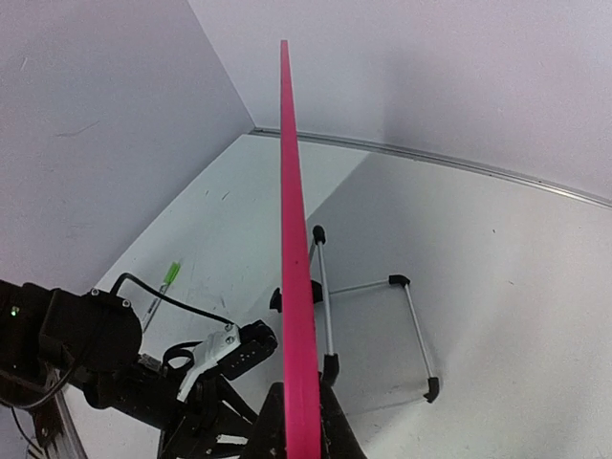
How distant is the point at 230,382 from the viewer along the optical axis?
0.373 meters

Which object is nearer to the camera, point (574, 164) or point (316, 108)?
point (574, 164)

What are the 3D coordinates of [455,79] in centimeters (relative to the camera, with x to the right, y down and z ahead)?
(22.1, -21.2, 39.4)

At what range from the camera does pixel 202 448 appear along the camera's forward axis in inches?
8.88

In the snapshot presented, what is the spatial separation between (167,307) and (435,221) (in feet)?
1.411

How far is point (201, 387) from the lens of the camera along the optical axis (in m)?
0.248

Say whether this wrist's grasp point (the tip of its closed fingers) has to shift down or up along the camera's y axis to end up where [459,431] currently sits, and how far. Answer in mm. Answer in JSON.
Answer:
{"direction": "down", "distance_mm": 139}

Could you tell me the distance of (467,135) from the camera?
45.0cm

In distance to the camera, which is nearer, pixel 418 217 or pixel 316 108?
pixel 418 217

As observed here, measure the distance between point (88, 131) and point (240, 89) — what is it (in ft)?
1.258

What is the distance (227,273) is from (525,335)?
0.416 metres

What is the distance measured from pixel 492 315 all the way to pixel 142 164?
0.707m

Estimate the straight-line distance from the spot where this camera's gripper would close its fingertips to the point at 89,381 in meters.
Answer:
0.191

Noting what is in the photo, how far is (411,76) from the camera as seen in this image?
1.443 feet

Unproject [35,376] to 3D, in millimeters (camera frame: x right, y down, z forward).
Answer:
(-194, 108, 173)

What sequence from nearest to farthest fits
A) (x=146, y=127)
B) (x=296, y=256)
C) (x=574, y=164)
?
(x=296, y=256), (x=574, y=164), (x=146, y=127)

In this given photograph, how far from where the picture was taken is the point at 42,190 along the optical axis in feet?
1.704

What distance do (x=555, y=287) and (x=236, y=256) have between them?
0.452 metres

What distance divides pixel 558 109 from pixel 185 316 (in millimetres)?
604

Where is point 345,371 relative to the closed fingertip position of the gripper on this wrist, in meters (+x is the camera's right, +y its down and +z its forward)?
(0.049, 0.102, 0.239)

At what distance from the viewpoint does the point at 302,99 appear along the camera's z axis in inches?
25.31

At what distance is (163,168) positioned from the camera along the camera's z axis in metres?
0.712

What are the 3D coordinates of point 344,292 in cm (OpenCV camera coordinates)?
(5.8, 7.6, 40.2)

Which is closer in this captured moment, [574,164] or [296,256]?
[296,256]

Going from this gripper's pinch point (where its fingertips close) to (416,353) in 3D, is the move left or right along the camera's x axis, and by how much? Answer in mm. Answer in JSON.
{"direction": "right", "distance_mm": 122}

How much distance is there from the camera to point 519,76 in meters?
0.322

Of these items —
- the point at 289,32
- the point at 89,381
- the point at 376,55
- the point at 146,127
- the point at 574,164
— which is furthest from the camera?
the point at 146,127
